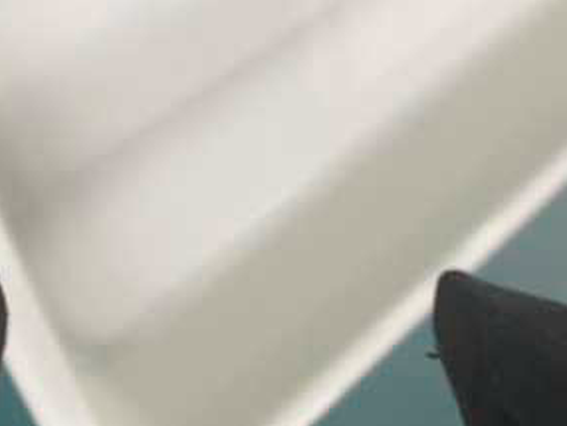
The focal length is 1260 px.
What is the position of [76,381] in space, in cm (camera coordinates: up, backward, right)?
(-3.3, -24.7, -4.1)

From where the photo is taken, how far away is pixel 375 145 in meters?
0.326

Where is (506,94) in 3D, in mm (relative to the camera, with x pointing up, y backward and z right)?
(33, -348, 61)

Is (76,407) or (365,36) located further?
(365,36)

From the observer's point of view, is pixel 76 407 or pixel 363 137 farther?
pixel 363 137

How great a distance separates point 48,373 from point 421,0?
0.147 m

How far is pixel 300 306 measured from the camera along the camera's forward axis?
0.301m

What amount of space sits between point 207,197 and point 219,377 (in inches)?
1.64

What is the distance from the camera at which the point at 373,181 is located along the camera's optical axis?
1.065ft

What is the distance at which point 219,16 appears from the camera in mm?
282

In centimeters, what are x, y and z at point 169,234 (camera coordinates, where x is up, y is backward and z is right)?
(-0.5, -28.7, -2.6)

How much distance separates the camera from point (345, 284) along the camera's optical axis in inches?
12.03

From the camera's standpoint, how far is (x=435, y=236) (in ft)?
1.032

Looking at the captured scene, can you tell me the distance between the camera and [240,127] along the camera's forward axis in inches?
11.56

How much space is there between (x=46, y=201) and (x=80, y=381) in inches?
1.64

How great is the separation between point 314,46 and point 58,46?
72 millimetres

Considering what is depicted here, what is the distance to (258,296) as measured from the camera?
11.88 inches

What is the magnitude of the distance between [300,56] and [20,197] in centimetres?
8.0

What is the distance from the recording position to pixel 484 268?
1.220 ft

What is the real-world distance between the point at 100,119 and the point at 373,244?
82mm

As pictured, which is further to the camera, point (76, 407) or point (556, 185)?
point (556, 185)
